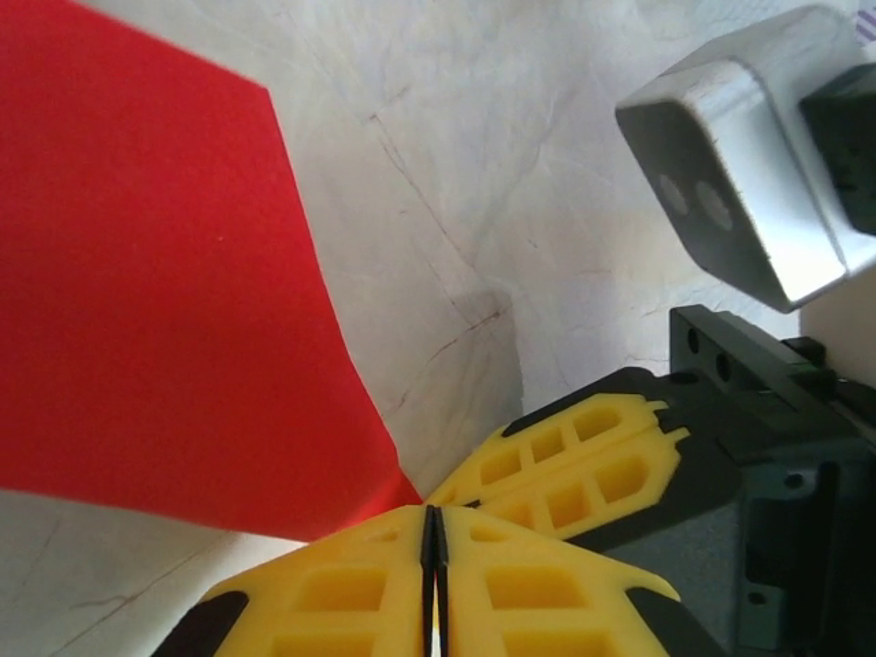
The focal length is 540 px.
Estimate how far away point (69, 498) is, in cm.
7.4
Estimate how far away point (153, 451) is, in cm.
8.1
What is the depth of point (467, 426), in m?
0.136
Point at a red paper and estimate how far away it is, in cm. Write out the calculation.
Location: (181, 382)
Edge pixels: (208, 63), (208, 523)
Span in pixels = 523 - 63 = 460 px
Physical span ≈ 7.3 cm
Depth = focal length × physical span / span in pixels = 540 × 7.3 / 460 = 8.6 cm
